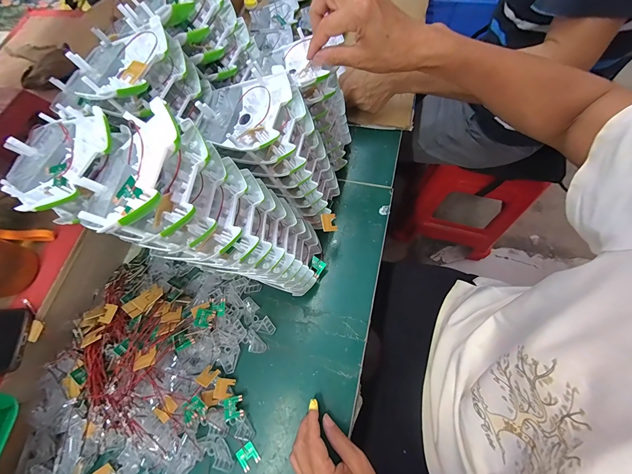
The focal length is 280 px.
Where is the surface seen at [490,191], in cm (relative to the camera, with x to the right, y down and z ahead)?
(50.4, -13.1, 80.9)

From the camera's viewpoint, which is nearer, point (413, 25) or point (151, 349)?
point (413, 25)

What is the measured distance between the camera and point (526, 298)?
0.325 m

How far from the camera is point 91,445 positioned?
1.236ft

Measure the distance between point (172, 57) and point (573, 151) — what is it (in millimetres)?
462

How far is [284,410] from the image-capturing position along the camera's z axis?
38.4 centimetres

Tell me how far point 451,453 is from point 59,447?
0.547 m

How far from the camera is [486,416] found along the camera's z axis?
34.4cm

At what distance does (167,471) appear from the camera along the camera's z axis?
0.357 meters

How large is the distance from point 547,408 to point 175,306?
452mm

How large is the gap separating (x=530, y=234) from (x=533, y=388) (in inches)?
44.80

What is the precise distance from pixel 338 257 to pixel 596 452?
12.84 inches

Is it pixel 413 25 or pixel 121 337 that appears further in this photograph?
pixel 121 337

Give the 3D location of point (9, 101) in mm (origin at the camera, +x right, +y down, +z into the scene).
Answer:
(-463, -205, 425)

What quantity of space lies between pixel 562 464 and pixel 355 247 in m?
0.315

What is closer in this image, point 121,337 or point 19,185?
point 19,185

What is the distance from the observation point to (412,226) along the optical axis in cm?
115.7

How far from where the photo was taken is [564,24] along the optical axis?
1.225ft

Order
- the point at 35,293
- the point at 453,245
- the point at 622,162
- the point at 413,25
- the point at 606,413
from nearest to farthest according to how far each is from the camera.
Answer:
1. the point at 606,413
2. the point at 622,162
3. the point at 413,25
4. the point at 35,293
5. the point at 453,245

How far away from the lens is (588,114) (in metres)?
0.293

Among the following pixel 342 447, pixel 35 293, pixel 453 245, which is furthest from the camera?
pixel 453 245

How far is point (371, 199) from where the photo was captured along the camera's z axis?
482mm

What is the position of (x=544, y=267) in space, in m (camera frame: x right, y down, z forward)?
(0.915, 0.122, 1.117)
